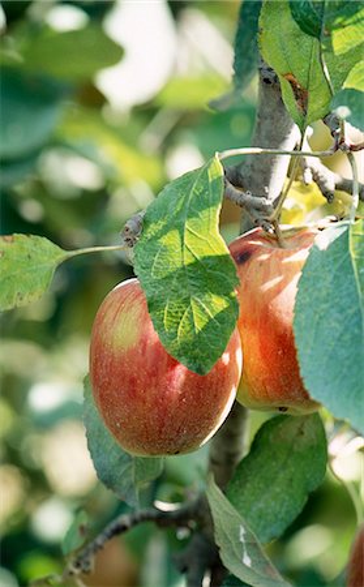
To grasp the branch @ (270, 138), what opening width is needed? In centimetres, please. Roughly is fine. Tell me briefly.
The branch @ (270, 138): about 2 cm.

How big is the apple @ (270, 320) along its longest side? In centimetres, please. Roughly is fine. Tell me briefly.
Estimated 7 cm.

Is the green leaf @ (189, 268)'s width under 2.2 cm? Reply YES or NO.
NO.

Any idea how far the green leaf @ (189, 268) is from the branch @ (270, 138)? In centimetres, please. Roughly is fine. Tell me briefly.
Somewhere around 13 cm.

